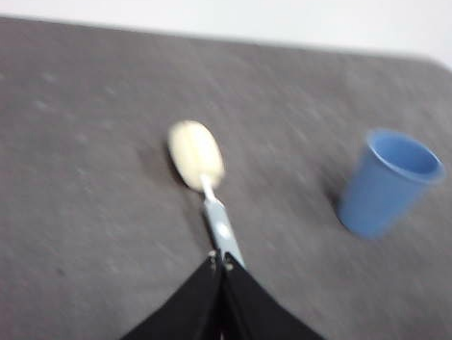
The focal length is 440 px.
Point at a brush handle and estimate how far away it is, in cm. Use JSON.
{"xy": [220, 222], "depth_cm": 43.8}
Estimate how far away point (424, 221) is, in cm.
57.1
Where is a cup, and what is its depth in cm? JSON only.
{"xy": [387, 183], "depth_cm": 45.2}
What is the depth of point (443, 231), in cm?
56.5
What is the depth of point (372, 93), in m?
0.844
